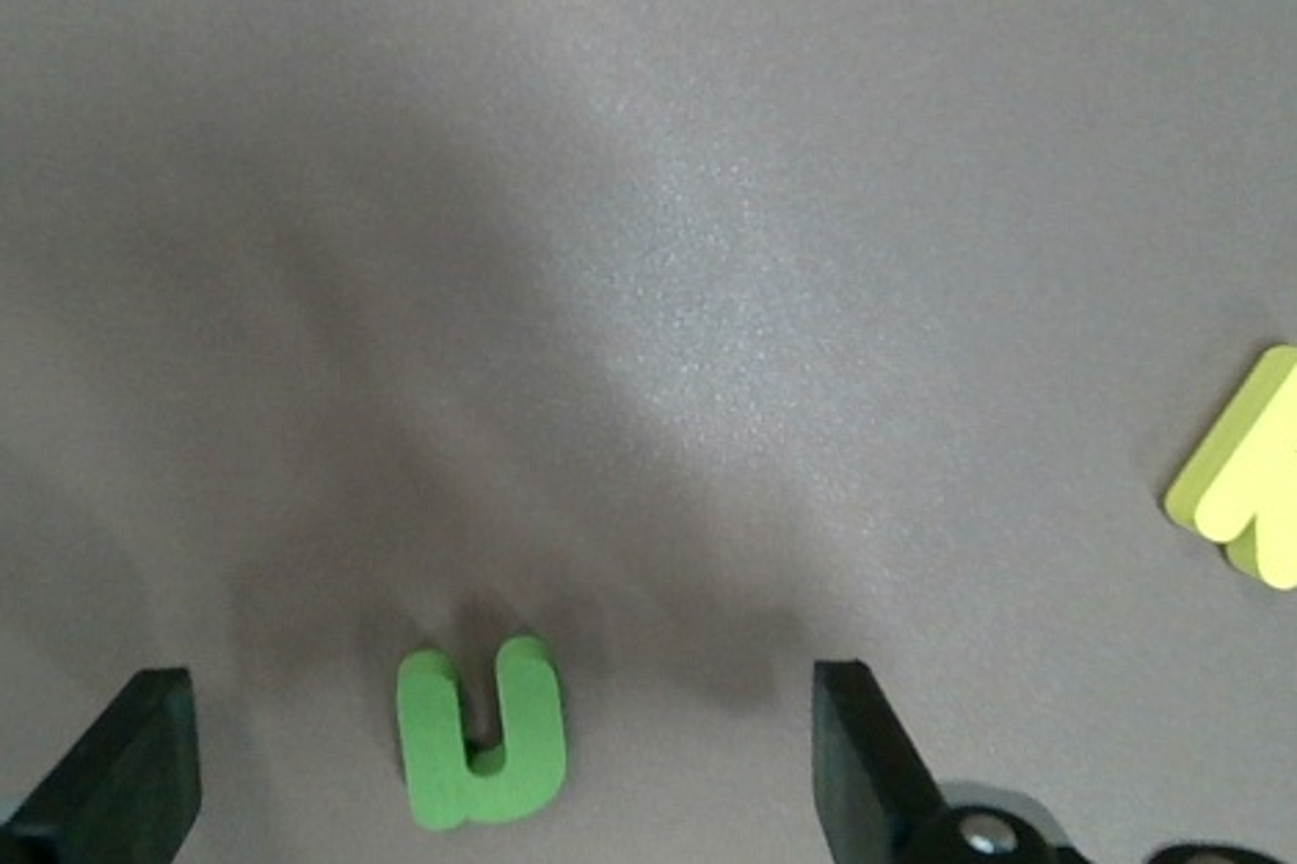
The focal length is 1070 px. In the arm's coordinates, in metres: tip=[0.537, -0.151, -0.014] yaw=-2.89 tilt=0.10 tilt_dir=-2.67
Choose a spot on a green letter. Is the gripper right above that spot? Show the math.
Green letter: pixel (531, 741)
Spot straight below the gripper: (506, 688)
Error right in the image ≈ 0.004 m
Error up in the image ≈ -0.002 m
Image right, in the arm's axes = (cos(yaw), sin(yaw)) = (cos(-2.89), sin(-2.89)) = (-0.969, -0.249)
Image up, in the arm's axes = (-sin(yaw), cos(yaw)) = (0.249, -0.969)
Move = error right × image right + error up × image up = 0.004 × (-0.969, -0.249) + (-0.002) × (0.249, -0.969) = (-0.004, 0.001) m
Goal = tip + move = (0.537, -0.151) + (-0.004, 0.001) = (0.533, -0.150) m
Distance to move = √((-0.004)² + 0.001²) = 0.004 m
Lined up (within 0.02 m)? 0.004 < 0.02, so yes
